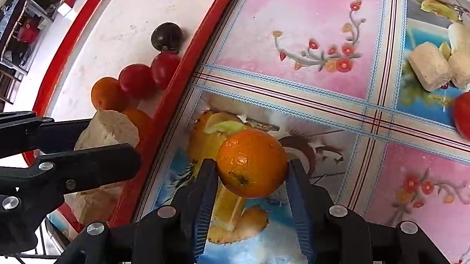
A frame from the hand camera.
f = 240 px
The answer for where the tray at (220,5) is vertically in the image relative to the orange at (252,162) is up.
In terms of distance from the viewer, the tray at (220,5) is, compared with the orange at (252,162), farther.
